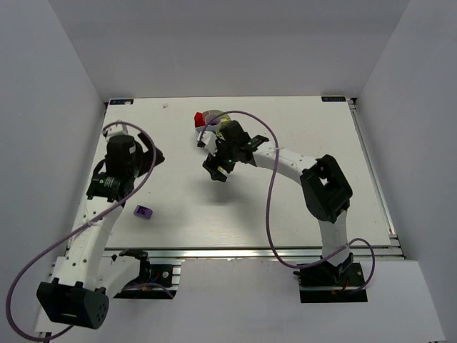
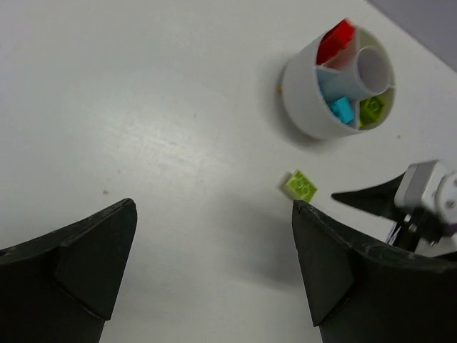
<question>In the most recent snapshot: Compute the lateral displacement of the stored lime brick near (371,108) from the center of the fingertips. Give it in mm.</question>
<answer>right by 218</answer>
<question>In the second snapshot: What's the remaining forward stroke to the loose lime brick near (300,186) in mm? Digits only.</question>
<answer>171</answer>
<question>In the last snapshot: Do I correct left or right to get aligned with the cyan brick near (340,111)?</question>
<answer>right</answer>
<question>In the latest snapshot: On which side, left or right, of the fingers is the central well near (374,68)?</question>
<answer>right</answer>
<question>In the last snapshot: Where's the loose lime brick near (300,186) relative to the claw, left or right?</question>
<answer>right</answer>
